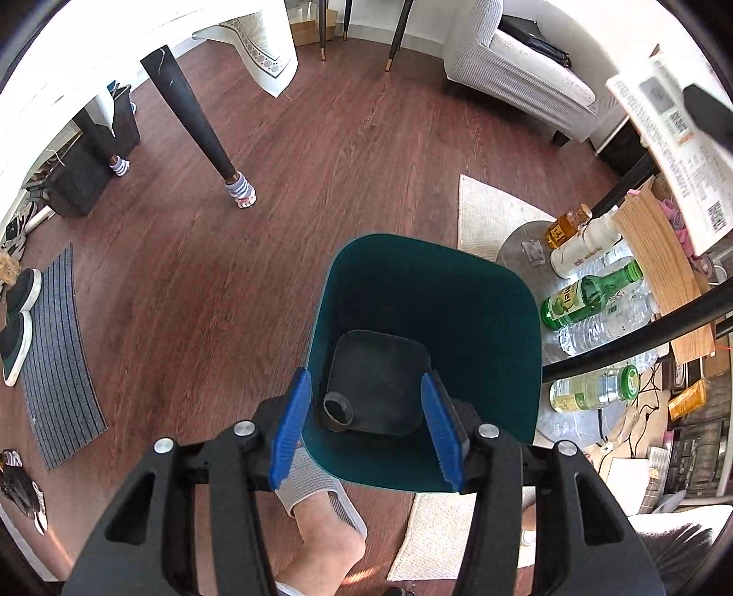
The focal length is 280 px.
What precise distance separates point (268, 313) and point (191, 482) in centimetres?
46.3

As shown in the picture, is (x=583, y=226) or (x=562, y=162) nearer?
(x=583, y=226)

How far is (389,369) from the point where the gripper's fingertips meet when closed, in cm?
37.0

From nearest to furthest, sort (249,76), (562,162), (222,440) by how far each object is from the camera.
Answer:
(222,440) < (249,76) < (562,162)

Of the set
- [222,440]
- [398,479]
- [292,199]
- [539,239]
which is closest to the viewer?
[222,440]

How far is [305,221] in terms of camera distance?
582 mm

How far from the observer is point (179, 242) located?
52.6cm

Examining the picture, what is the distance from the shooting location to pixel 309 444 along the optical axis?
19.5 cm

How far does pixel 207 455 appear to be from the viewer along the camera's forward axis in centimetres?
6.7

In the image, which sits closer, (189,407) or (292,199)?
(189,407)

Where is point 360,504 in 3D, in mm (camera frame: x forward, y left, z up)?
(408, 7, -357)

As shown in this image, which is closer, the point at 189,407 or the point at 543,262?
the point at 189,407

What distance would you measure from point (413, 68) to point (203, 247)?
1.21m

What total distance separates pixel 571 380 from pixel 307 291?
19.52 inches

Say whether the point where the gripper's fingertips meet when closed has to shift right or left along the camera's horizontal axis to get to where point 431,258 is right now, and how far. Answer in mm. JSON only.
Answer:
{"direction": "right", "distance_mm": 69}

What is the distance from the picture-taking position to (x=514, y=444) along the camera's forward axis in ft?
0.22

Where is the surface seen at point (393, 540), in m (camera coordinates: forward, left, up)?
(0.387, -0.055, -0.442)

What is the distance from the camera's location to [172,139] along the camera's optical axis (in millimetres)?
636

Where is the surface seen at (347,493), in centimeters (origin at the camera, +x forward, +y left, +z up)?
(41.4, 3.0, -33.4)

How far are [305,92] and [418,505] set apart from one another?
1205 millimetres

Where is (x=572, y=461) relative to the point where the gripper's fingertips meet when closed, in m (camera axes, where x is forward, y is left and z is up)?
(-0.075, -0.061, -0.011)

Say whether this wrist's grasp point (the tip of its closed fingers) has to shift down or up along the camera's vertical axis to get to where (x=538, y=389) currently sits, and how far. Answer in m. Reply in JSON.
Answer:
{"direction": "down", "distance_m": 0.049}

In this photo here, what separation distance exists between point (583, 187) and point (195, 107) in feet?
4.34

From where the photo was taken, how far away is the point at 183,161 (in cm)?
60.6

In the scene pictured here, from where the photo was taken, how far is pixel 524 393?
24.6 cm

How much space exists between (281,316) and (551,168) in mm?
1090

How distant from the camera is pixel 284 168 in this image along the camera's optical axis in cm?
62.9
